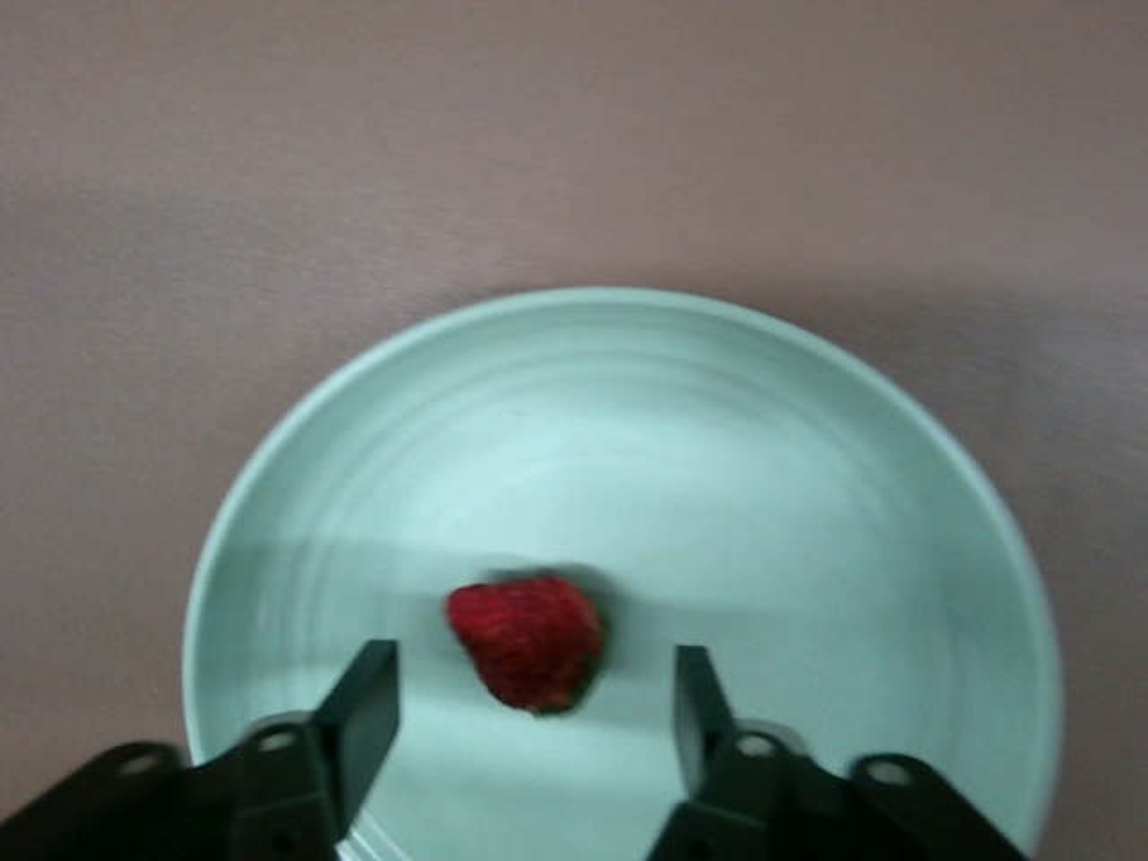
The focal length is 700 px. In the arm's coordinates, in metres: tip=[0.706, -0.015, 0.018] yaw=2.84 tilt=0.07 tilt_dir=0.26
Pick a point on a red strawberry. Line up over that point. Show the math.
Red strawberry: pixel (531, 635)
Where the gripper would land: (536, 699)
Error right in the image ≈ -0.002 m
Error up in the image ≈ 0.015 m
Image right, in the arm's axes = (cos(yaw), sin(yaw)) = (cos(2.84), sin(2.84)) = (-0.955, 0.297)
Image up, in the arm's axes = (-sin(yaw), cos(yaw)) = (-0.297, -0.955)
Move = error right × image right + error up × image up = -0.002 × (-0.955, 0.297) + 0.015 × (-0.297, -0.955) = (-0.003, -0.015) m
Goal = tip + move = (0.706, -0.015) + (-0.003, -0.015) = (0.703, -0.030) m
Distance to move = √((-0.003)² + (-0.015)²) = 0.015 m
Lined up already (within 0.02 m)? 0.015 < 0.02, so yes
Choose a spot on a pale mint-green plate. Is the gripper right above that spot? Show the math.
Pale mint-green plate: pixel (772, 512)
Where the gripper would land: (536, 699)
Error right in the image ≈ 0.057 m
Error up in the image ≈ 0.041 m
Image right, in the arm's axes = (cos(yaw), sin(yaw)) = (cos(2.84), sin(2.84)) = (-0.955, 0.297)
Image up, in the arm's axes = (-sin(yaw), cos(yaw)) = (-0.297, -0.955)
Move = error right × image right + error up × image up = 0.057 × (-0.955, 0.297) + 0.041 × (-0.297, -0.955) = (-0.067, -0.022) m
Goal = tip + move = (0.706, -0.015) + (-0.067, -0.022) = (0.639, -0.037) m
Distance to move = √((-0.067)² + (-0.022)²) = 0.071 m
Lined up (within 0.02 m)? 0.071 ≥ 0.02, so no
